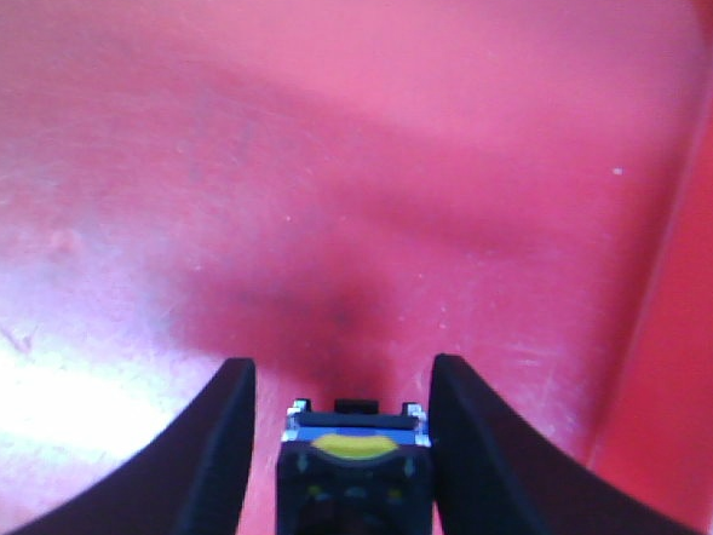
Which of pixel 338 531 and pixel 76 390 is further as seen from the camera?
pixel 76 390

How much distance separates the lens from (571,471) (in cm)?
8.0

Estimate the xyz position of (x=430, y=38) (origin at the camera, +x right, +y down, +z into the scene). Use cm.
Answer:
(1.9, -5.9, 15.3)

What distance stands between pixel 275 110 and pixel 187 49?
0.027 metres

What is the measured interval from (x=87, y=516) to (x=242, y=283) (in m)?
0.092

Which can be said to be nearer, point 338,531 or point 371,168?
point 338,531

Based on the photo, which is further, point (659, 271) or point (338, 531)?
point (659, 271)

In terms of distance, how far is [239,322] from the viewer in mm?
155

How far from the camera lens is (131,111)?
5.91 inches

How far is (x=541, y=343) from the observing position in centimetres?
16.1

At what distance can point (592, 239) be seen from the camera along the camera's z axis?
160 mm

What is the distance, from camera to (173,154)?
151 mm

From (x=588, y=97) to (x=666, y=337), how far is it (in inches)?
2.53

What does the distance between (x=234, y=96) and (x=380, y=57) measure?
0.127 feet

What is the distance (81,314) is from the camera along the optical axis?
153 millimetres

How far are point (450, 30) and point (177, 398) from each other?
118 millimetres

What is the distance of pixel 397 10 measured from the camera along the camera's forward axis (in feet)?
0.499

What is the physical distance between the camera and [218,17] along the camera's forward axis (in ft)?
0.491

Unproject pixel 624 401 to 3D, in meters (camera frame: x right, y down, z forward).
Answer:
(0.070, 0.035, 0.161)

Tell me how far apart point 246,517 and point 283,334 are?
4.9 centimetres

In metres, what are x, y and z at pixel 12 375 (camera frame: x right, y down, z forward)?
(-0.088, 0.028, 0.153)
